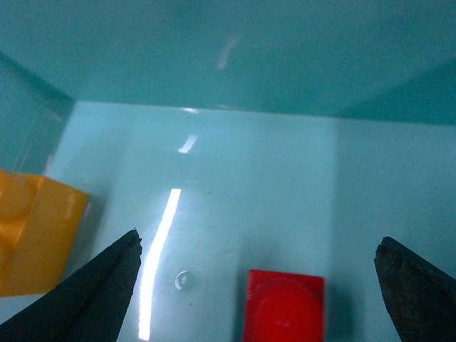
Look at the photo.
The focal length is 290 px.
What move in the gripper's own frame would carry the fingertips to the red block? Should be 0.009 m to the right, 0.013 m down and 0.016 m back.
